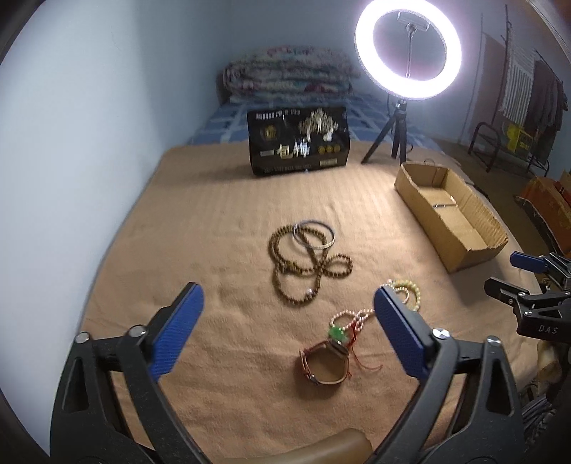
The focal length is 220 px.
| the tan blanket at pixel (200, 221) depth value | 0.395 m |
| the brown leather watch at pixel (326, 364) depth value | 0.225 m |
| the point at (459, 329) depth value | 0.228 m |
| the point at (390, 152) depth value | 0.613 m |
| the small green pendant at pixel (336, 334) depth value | 0.251 m |
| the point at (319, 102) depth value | 1.052 m |
